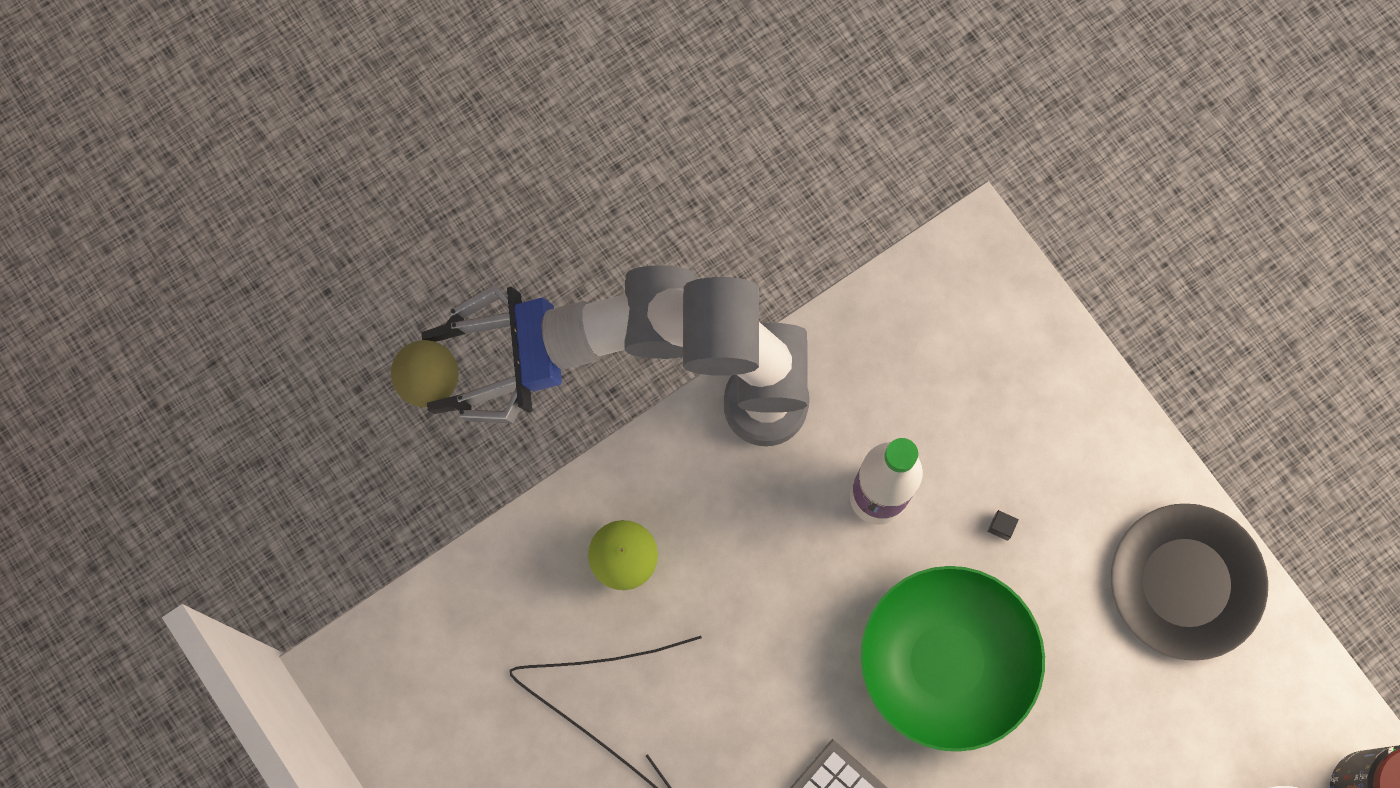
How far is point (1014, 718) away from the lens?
1.97 metres

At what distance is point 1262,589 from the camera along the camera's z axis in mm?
2021

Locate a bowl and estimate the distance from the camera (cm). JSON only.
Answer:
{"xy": [952, 658], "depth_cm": 201.3}

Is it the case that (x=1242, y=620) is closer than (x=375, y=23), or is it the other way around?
(x=1242, y=620)

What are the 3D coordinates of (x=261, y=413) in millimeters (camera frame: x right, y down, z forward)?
(-658, 29, 2938)

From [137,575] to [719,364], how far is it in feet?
4.75

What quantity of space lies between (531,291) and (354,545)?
466 millimetres

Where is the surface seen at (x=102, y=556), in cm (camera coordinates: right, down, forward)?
(-88.1, 24.0, 288.7)

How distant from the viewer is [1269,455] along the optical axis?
293.6 centimetres

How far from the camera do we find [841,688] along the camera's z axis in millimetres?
2009

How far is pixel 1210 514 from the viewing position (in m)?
2.04

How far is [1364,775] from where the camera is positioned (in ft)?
6.20

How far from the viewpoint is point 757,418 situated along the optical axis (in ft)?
6.65

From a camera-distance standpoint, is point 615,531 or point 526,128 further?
point 526,128

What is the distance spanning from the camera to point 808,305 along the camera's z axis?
2.10 meters

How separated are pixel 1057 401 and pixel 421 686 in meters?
0.73

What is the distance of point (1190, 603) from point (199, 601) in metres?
1.51
